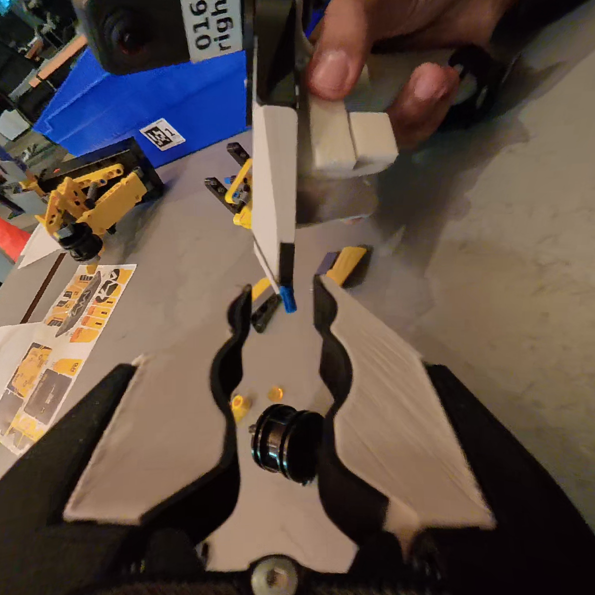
**Question:** camera to the spot at pixel (476, 120) distance pls
a: 344 mm b: 235 mm
**Answer:** b

**Question:** How far is the spot at pixel (249, 530) away from the spot at pixel (51, 438)?
a: 68 mm b: 137 mm c: 34 mm
**Answer:** b

**Question:** Could you check which is nearer to the camera, the spot at pixel (510, 312) or the spot at pixel (51, 438)?
a: the spot at pixel (510, 312) b: the spot at pixel (51, 438)
**Answer:** b

**Question:** Camera distance of the spot at pixel (85, 311)?
a: 384 mm b: 1159 mm c: 667 mm d: 221 mm
**Answer:** a

**Question:** What's the as-the-crow-flies distance from the spot at pixel (476, 120) to the spot at pixel (510, 312)?
a: 122 mm b: 59 mm
**Answer:** a

**Question:** What depth does the camera see the spot at pixel (433, 264) at?
a: 401 mm b: 795 mm c: 203 mm d: 1573 mm
**Answer:** c

